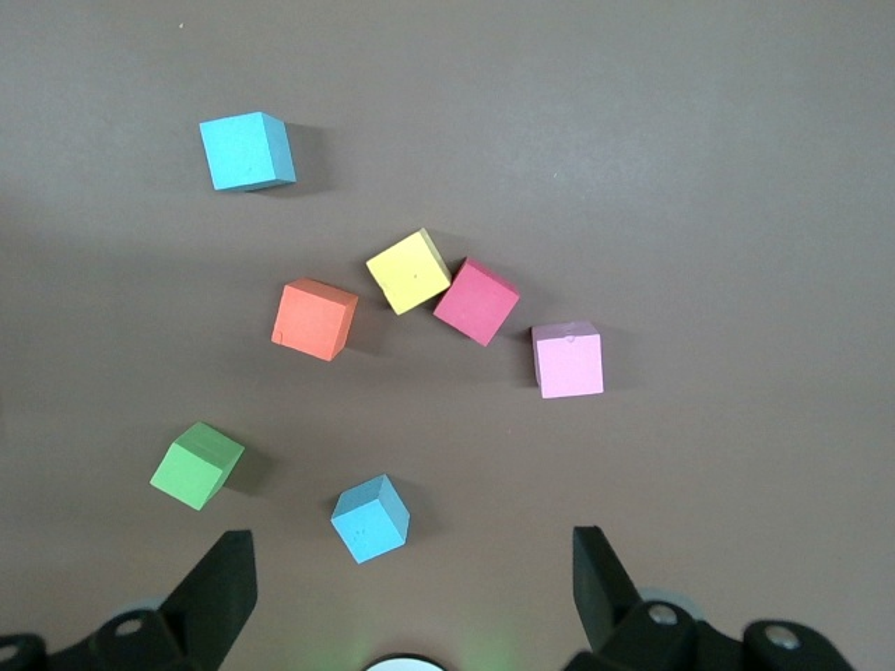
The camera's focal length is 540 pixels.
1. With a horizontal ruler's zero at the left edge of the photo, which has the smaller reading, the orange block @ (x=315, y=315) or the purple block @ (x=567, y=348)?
the orange block
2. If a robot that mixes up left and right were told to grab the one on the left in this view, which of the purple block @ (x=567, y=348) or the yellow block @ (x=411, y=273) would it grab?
the purple block
